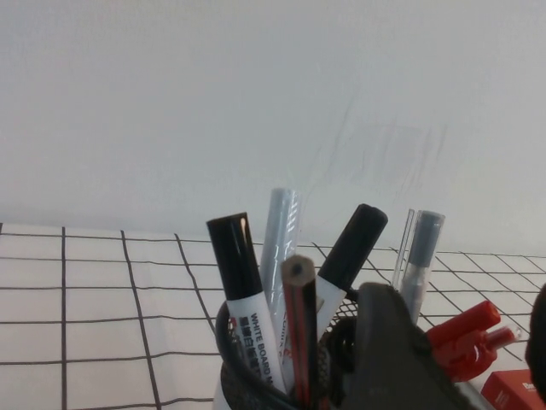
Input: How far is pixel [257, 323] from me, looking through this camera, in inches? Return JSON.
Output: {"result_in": 7.5}
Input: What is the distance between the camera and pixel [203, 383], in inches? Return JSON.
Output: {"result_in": 12.2}
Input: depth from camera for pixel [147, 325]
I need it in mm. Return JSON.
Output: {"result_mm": 352}
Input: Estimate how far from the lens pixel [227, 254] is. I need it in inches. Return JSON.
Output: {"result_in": 7.5}
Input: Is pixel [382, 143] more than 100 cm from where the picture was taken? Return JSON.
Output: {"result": false}
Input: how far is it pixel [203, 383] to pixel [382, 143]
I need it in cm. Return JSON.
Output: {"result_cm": 31.7}
